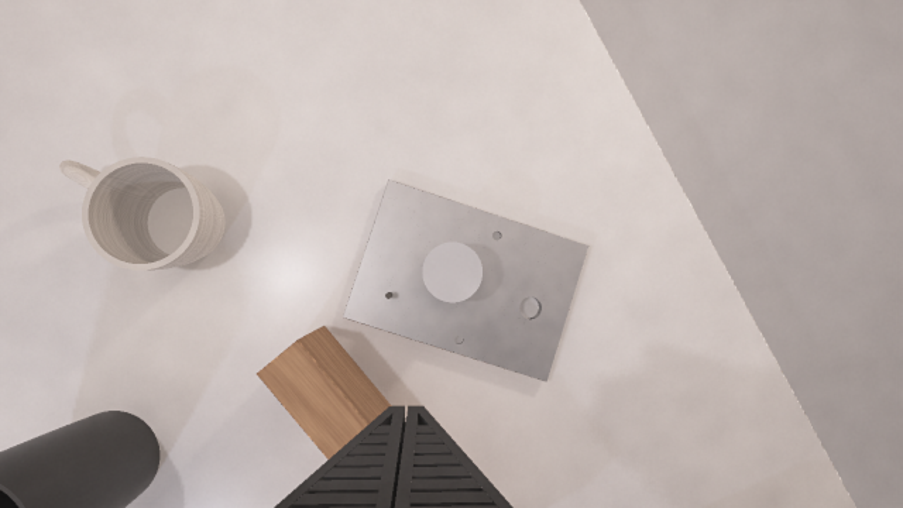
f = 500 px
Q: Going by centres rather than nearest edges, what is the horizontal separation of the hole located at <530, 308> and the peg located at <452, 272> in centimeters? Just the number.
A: 7.0
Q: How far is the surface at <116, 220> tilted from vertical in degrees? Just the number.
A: 6
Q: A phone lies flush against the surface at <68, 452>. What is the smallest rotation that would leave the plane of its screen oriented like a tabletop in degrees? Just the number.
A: 89
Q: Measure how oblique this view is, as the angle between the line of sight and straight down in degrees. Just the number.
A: 4
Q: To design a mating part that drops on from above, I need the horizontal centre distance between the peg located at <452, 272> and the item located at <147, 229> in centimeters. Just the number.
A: 20.9
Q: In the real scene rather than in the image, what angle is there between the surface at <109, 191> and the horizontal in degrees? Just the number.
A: 88
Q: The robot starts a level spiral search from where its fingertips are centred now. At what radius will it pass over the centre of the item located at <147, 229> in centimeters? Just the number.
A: 19.5
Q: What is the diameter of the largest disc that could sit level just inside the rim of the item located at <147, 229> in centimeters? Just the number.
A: 6.7
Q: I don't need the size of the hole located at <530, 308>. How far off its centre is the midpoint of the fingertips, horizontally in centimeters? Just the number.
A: 9.0
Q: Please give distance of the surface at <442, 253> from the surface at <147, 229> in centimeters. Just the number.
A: 23.0
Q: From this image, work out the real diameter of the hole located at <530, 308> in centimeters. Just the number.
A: 1.8
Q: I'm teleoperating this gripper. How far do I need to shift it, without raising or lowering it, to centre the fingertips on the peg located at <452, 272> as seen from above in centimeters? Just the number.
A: 4.5
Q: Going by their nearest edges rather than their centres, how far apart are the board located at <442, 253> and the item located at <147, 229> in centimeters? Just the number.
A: 10.6
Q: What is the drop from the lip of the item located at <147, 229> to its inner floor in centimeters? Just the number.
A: 5.8
